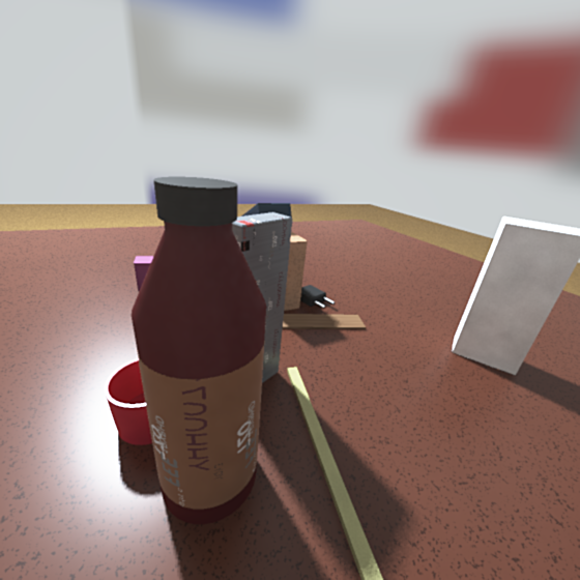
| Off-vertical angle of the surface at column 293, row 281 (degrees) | 0° |
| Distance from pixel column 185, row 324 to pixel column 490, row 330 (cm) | 31.1cm |
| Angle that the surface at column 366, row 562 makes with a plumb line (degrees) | 89° |
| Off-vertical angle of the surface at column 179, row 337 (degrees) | 24° |
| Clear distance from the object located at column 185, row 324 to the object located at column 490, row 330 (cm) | 24.6cm |
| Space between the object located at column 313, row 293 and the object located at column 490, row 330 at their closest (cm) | 14.7cm |
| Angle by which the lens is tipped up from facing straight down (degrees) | 64° |
